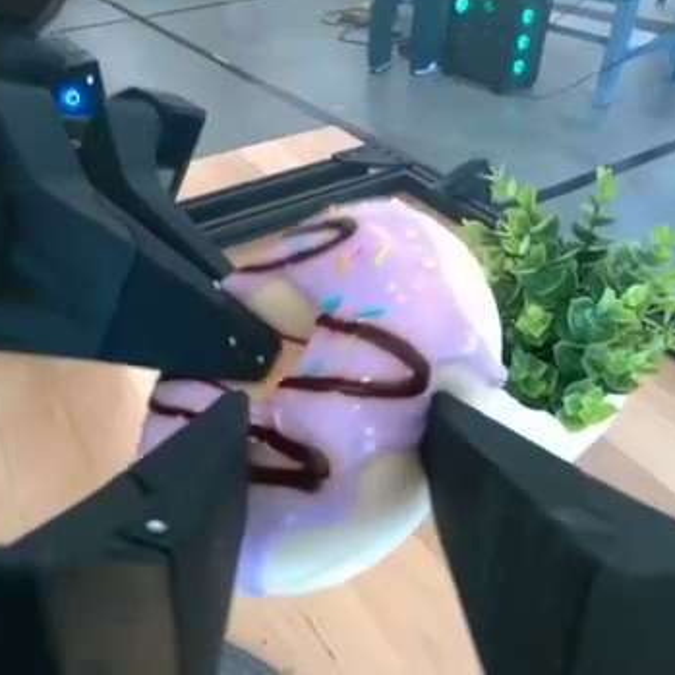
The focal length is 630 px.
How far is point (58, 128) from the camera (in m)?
0.136
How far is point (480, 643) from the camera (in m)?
0.084
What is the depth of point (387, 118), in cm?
320.2
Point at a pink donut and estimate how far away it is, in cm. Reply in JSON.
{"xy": [383, 271], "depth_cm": 11.7}
